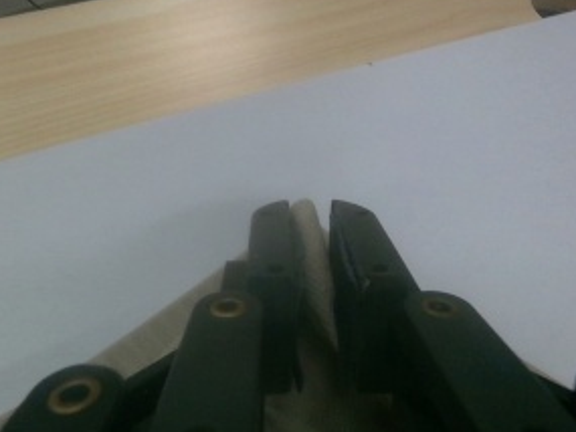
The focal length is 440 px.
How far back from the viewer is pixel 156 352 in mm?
94

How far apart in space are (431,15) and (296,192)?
152 mm

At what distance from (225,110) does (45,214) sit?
69 millimetres

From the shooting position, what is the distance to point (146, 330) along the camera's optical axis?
0.331 feet

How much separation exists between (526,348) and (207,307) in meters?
0.100

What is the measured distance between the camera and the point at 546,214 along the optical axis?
0.491 ft

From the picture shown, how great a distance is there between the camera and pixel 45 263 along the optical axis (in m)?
0.121

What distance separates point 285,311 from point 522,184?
115 mm

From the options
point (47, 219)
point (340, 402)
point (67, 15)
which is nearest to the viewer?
point (340, 402)

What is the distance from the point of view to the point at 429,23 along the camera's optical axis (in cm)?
22.9

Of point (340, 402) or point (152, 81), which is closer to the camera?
point (340, 402)

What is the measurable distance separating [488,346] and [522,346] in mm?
76

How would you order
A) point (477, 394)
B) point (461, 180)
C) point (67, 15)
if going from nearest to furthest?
point (477, 394), point (461, 180), point (67, 15)

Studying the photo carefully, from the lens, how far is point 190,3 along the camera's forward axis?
21.5cm

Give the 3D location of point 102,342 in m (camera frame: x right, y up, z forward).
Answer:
(-0.046, -0.031, 0.106)

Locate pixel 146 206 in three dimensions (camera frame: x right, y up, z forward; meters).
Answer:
(-0.044, 0.003, 0.133)

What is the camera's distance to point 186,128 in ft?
0.491

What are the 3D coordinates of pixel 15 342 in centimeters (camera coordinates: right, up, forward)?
(-7.1, -3.3, 11.0)

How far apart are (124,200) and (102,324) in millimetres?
38

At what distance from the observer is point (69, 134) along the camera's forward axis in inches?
6.72

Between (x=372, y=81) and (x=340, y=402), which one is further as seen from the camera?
(x=372, y=81)

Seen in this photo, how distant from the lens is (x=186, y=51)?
19.9 centimetres

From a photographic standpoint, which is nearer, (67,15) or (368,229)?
(368,229)
